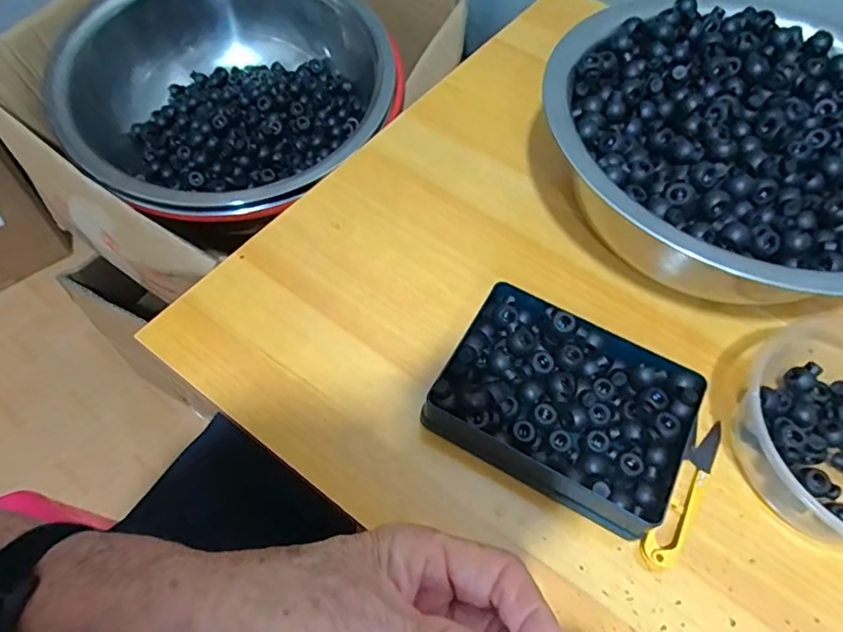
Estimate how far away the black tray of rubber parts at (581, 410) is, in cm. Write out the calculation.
Edge pixels: (450, 357), (680, 467)
Actual size ≈ 15.9 cm
Apparent size = √((680 − 450)² + (467 − 357)²) = 255 px
Focal length ≈ 550 px
Depth = focal length × actual size ÷ apparent size = 550 × 15.9 ÷ 255 = 34.3 cm
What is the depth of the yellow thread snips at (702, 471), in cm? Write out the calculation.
Edge pixels: (721, 424), (648, 568)
Actual size ≈ 9.7 cm
Apparent size = √((721 − 648)² + (568 − 424)²) = 161 px
Depth = focal length × actual size ÷ apparent size = 550 × 9.7 ÷ 161 = 33.1 cm
